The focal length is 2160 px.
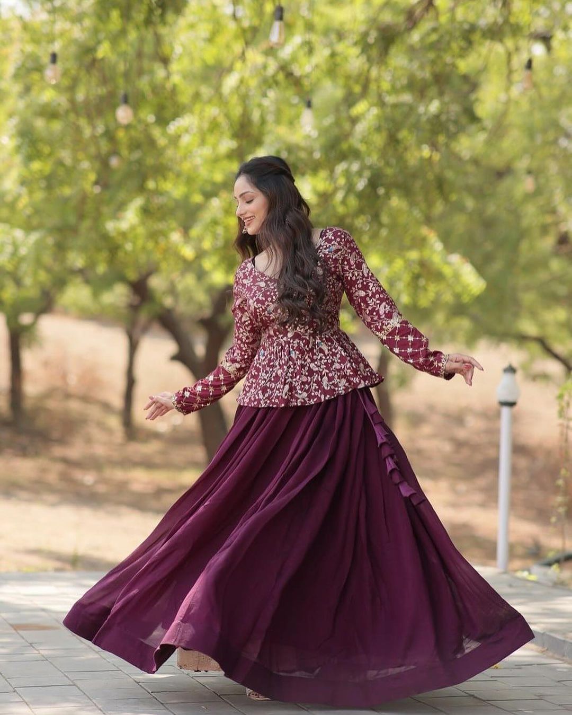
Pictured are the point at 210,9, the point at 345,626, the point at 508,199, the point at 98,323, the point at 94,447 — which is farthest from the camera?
the point at 98,323

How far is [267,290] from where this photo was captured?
8.27m

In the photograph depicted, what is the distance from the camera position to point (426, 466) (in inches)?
1876

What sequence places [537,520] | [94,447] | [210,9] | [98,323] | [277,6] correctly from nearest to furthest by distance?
[277,6] < [210,9] < [537,520] < [94,447] < [98,323]

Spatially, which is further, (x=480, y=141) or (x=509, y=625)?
(x=480, y=141)

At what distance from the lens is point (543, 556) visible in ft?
100

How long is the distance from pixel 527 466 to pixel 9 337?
11.5 m

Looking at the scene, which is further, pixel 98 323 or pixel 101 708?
pixel 98 323

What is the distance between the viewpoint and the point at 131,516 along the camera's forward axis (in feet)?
108

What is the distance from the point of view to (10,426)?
4676cm

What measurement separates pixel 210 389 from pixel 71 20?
41.1 ft

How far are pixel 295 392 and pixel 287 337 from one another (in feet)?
0.74

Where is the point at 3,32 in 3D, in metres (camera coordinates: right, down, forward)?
(-3.52, -4.06, 27.01)

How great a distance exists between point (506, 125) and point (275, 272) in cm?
2294

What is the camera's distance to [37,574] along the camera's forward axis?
13191 mm

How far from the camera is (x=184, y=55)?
2596 cm

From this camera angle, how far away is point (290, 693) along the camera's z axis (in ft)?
24.3

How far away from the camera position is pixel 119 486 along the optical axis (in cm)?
3915

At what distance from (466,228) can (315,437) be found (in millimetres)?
23641

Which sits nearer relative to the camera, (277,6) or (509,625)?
(509,625)

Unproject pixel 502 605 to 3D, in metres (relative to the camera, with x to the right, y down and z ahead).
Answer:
(0.80, 0.91, 7.92)

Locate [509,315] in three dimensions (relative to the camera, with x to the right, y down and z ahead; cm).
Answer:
(341, -65, 3298)

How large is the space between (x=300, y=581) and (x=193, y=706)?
0.61 meters
